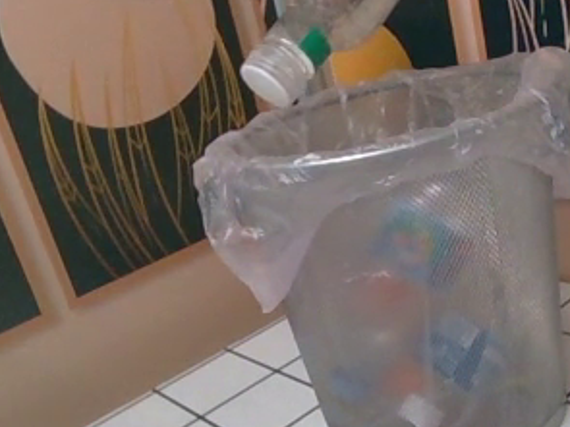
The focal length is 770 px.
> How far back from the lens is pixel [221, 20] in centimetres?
97.4
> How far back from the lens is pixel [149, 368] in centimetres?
94.2
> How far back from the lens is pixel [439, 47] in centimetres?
88.0
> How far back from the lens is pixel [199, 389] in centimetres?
83.3
